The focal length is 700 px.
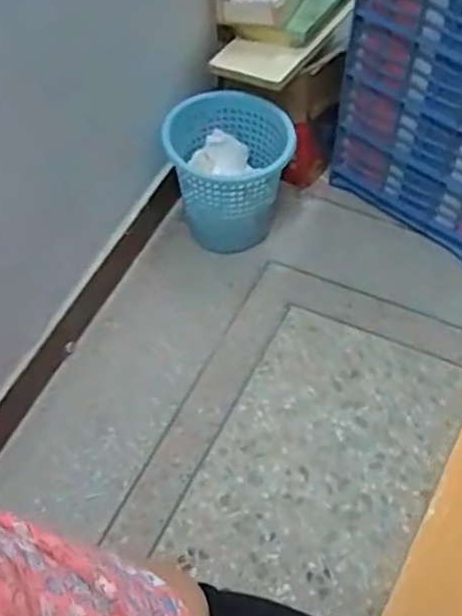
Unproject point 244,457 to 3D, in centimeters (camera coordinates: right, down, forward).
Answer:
(2.5, 28.5, 131.5)

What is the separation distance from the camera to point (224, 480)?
4.268 feet

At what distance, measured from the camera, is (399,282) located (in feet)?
5.40

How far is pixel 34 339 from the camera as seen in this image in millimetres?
1294

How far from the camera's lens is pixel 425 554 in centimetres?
40.6

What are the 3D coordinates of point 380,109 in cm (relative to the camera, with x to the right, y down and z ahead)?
(32.0, -41.7, 154.6)

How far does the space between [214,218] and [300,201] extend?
27.5cm

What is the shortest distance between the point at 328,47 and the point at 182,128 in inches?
13.82

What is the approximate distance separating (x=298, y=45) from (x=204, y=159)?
304 millimetres

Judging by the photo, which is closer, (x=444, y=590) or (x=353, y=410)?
(x=444, y=590)

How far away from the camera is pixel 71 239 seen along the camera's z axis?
49.32 inches

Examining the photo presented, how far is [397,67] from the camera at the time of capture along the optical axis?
4.737 feet

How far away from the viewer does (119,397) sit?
139.6 centimetres

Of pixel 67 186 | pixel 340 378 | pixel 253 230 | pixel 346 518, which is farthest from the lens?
pixel 253 230

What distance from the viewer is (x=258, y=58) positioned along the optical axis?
5.146ft

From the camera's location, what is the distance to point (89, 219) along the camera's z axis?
1.28 metres

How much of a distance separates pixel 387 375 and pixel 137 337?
52.4 centimetres

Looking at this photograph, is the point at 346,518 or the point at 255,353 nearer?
the point at 346,518

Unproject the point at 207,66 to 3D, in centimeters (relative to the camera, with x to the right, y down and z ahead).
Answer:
(-4.4, -49.6, 155.1)

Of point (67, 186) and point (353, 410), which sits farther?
point (353, 410)

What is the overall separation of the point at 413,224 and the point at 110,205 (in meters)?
0.71

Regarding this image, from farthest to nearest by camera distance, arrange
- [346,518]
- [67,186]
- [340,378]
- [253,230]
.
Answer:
[253,230] > [340,378] > [346,518] > [67,186]

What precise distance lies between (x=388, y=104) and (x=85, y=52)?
2.671 feet
